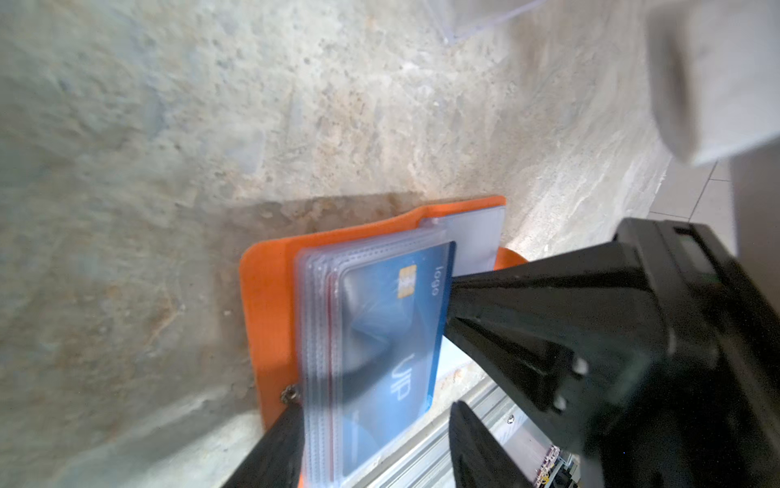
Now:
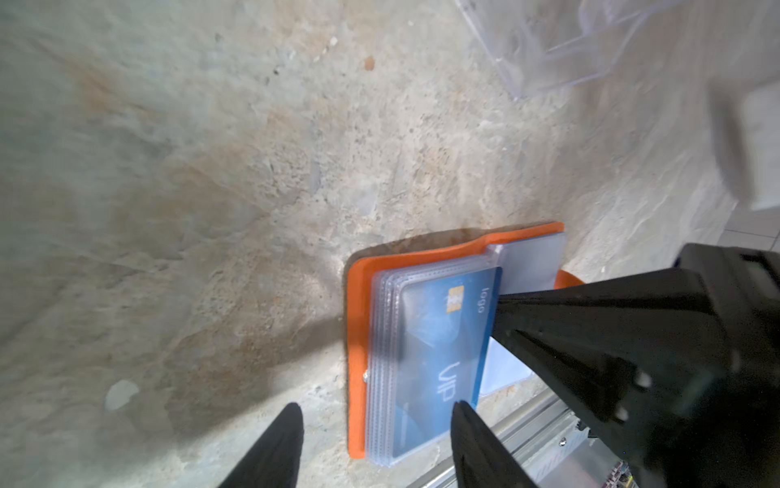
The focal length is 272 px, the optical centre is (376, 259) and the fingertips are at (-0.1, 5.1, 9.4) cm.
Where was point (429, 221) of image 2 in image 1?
[344, 187]
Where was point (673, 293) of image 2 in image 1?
[610, 268]
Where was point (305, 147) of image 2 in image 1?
[126, 61]
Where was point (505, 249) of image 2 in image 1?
[442, 223]
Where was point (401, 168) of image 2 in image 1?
[297, 112]
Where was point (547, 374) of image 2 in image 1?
[488, 364]
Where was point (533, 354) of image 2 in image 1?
[473, 343]
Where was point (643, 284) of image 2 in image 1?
[582, 260]
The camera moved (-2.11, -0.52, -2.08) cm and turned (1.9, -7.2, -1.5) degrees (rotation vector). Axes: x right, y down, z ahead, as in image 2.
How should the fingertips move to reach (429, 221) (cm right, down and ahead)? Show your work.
In image 1: (344, 187)
Lens distortion: small
Without the rotation = (344, 187) rotated by (-1.9, 7.2, 1.5) degrees = (380, 197)
Disparity in x = 380 − 429 = -49 px
Pixels from centre = 380 − 376 = 4 px
Depth = (focal length × move right − pixels from centre × move ahead) / disparity = (272 × (-2.11) − 4 × (-2.08)) / (-49) = (-573.92 − (-8.32)) / (-49) = -565.6 / (-49) = 11.5 cm
Right of the camera = (x − centre x) × depth / focal length = (429 − 376) × 11.5 / 272 = 2.2 cm
Down from the camera = (y − centre y) × depth / focal length = (221 − 259) × 11.5 / 272 = -1.6 cm
From the fingertips = (right, down, depth) − fingertips = (2.2, -1.6, 11.5) − (-0.1, 5.1, 9.4) = (2.3, -6.7, 2.1) cm
Between the fingers? no
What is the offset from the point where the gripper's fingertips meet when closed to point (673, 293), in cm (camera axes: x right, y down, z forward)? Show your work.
In image 1: (610, 268)
Lens distortion: small, but non-square pixels can throw off triangulation
Estimated depth ≈ 10.5 cm
Right of the camera = (x − centre x) × depth / focal length = (673 − 376) × 10.5 / 272 = 11.5 cm
Down from the camera = (y − centre y) × depth / focal length = (293 − 259) × 10.5 / 272 = 1.3 cm
From the fingertips = (right, down, depth) − fingertips = (11.5, 1.3, 10.5) − (-0.1, 5.1, 9.4) = (11.6, -3.8, 1.1) cm
Between the fingers? no
